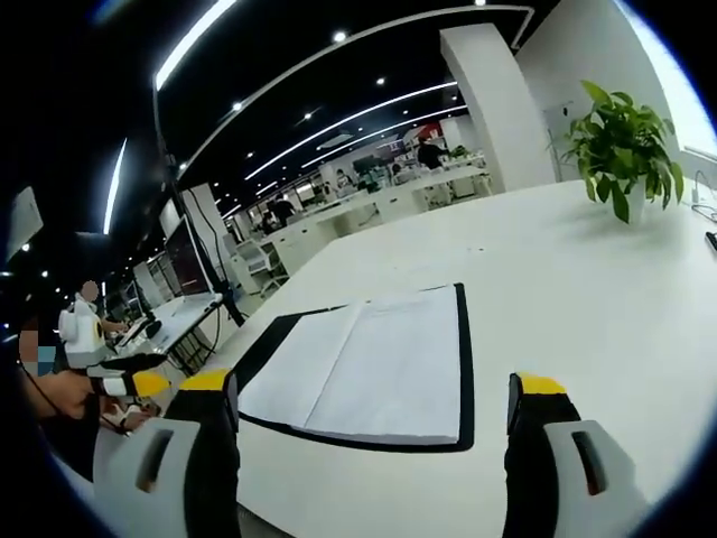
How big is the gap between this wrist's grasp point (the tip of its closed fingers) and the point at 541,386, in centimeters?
8.9

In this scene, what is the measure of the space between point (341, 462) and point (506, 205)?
923 mm

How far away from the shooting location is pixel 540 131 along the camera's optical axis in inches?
71.58

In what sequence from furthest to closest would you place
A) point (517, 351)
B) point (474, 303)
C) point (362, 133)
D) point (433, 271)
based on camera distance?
point (362, 133), point (433, 271), point (474, 303), point (517, 351)

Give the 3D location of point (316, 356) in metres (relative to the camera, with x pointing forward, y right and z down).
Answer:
(0.389, -0.091, 0.145)

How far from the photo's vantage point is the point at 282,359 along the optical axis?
422mm

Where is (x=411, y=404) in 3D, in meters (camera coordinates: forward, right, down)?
(0.233, 0.049, 0.145)

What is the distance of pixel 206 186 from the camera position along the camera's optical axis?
3.924m

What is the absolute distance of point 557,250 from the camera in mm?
384

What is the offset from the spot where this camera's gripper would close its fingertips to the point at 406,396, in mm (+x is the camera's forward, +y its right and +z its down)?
(121, 40, 81)

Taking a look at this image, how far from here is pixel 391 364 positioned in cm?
30.6

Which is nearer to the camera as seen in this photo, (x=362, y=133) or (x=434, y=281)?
(x=434, y=281)

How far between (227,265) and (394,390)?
4079 mm

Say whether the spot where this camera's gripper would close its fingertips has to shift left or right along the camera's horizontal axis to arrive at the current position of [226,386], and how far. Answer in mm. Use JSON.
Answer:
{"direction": "left", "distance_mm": 62}

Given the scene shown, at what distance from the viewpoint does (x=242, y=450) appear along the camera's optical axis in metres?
0.236

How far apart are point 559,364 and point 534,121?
2981mm

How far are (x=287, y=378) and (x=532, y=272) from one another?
48.1 cm

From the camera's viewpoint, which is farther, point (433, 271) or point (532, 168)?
point (532, 168)

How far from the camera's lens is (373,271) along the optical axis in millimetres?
663

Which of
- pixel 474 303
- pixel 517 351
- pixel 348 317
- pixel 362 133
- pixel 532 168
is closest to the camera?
pixel 517 351

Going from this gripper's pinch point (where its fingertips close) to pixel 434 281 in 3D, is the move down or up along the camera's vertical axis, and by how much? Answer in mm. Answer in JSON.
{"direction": "up", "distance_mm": 45}

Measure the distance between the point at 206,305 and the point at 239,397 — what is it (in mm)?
301

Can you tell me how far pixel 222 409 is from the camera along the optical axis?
0.064 metres

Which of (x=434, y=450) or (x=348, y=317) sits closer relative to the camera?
(x=434, y=450)

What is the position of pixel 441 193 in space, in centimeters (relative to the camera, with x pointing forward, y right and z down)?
(441.9, 148.7, -162.6)

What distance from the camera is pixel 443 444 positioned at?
0.182 m

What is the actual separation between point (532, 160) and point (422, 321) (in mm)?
2823
